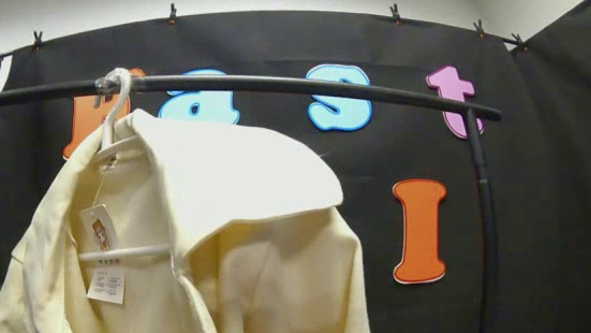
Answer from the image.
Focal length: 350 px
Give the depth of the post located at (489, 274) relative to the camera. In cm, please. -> Maybe 35.1 cm.
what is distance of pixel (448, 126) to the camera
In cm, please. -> Maybe 106.2 cm.
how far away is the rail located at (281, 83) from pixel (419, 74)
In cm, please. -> Just about 95.4 cm.
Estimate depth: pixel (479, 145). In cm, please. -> Close to 41.8 cm.
